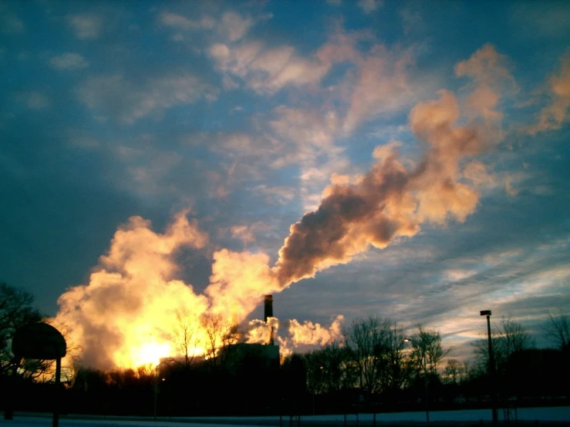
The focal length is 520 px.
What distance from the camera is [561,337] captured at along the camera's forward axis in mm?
72625

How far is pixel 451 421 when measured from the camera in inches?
1810

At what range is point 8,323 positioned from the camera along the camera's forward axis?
6494 centimetres

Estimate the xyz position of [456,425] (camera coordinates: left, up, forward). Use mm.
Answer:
(-13449, -16690, 40469)

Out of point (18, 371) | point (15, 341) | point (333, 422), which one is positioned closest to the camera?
point (15, 341)

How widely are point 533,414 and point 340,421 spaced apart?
68.4 feet

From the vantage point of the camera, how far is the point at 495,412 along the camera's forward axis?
3066cm

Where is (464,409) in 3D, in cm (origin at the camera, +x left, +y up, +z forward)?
(-2760, -3015, 7912)

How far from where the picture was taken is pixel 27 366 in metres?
63.9

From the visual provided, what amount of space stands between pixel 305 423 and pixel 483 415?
21.3 meters

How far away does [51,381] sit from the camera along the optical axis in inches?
2968

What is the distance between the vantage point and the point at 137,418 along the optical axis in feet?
252

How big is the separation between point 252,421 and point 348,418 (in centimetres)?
1184

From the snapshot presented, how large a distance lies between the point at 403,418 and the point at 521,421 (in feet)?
48.3

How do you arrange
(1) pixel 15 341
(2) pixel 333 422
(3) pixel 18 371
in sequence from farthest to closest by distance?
(3) pixel 18 371 → (2) pixel 333 422 → (1) pixel 15 341

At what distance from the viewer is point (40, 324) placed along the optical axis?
21109 mm

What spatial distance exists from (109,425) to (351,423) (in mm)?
22331

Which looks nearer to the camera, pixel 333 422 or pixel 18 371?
pixel 333 422

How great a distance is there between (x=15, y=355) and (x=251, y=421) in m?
44.3

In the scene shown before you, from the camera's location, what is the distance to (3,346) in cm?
6338

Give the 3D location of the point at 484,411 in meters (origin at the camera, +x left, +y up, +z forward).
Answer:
(-26.68, -26.42, 68.81)
